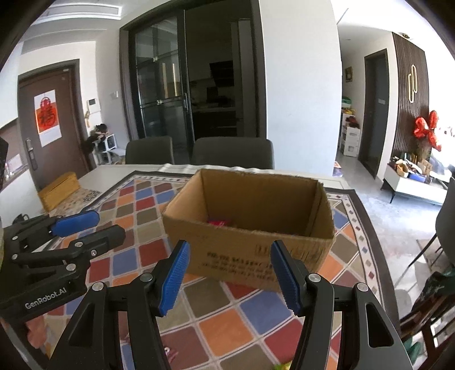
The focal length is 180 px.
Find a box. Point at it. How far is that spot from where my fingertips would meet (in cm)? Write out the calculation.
Where the fingertips would meet: at (231, 244), depth ≈ 12.9 cm
Box: at (267, 207), depth ≈ 34.2 cm
Forward = object depth − fingertip depth = 34.2 − 12.9 = 21.3 cm
Right of the fingertips ≈ 7.4 cm
Down from the fingertips ≈ -1.4 cm
Distance = √(forward² + right² + down²) = √(21.3² + 7.4² + (-1.4)²) = 22.6 cm
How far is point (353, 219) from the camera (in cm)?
39.8
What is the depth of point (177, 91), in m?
1.451
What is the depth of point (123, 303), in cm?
5.7
